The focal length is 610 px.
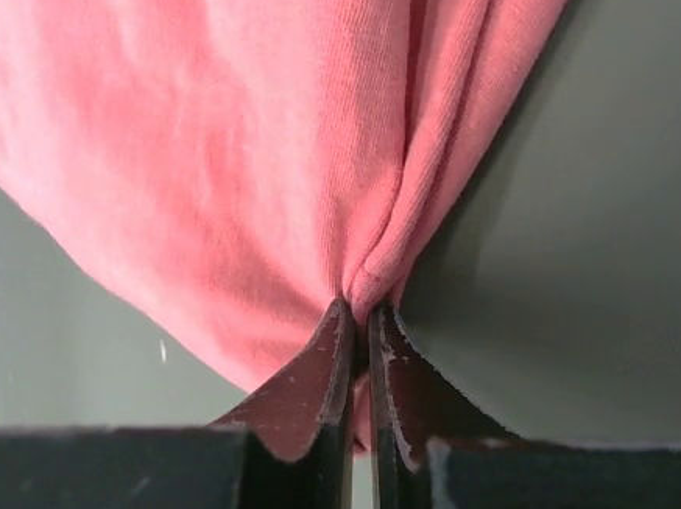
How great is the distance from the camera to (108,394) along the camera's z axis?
0.263 meters

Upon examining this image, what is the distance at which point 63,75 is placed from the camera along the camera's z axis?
19.2 centimetres

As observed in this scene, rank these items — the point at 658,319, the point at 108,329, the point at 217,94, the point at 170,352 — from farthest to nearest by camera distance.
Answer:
the point at 108,329, the point at 170,352, the point at 217,94, the point at 658,319

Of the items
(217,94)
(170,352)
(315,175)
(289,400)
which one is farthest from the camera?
(170,352)

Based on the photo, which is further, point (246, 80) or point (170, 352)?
point (170, 352)

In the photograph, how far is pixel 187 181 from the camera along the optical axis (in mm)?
171

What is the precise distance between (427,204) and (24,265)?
0.235 m

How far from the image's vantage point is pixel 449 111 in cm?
11.7

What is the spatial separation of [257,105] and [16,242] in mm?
199

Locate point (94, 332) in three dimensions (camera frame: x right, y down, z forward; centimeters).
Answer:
(-10.2, 3.2, 26.1)

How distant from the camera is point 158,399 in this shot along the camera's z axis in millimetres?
237

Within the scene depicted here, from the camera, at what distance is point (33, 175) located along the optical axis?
218mm

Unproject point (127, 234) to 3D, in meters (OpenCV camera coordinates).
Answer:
(-0.064, -0.006, 0.189)

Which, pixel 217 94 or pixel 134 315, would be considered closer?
pixel 217 94

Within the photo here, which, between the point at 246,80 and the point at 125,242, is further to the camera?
the point at 125,242

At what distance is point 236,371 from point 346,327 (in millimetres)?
55

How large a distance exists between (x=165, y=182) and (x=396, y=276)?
0.078m

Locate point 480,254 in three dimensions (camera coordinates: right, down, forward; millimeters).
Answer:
(31, 0, 133)

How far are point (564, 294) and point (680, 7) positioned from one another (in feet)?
0.188

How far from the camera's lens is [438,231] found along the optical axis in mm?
139

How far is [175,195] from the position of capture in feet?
0.572

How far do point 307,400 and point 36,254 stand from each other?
0.777 feet

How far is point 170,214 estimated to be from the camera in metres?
0.176
